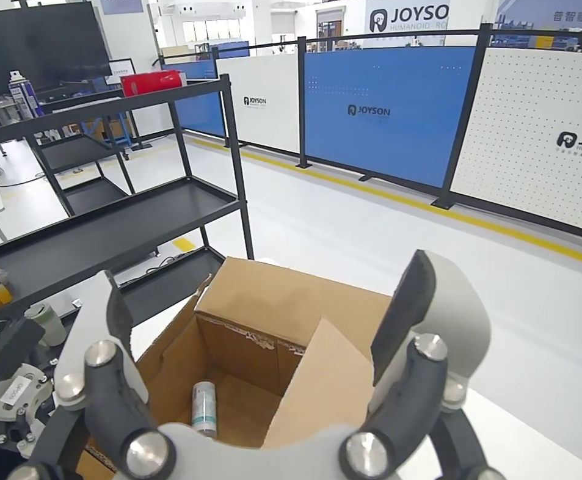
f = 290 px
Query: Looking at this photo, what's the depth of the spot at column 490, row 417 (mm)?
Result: About 470 mm from the camera.
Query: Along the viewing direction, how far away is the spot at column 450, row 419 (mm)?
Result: About 82 mm.
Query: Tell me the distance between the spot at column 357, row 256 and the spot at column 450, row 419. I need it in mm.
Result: I get 1798 mm.
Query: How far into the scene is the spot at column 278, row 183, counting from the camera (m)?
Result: 2.830 m, roughly.
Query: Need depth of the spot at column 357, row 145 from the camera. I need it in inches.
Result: It's 107.0 in away.
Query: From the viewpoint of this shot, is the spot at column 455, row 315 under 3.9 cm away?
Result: Nope.
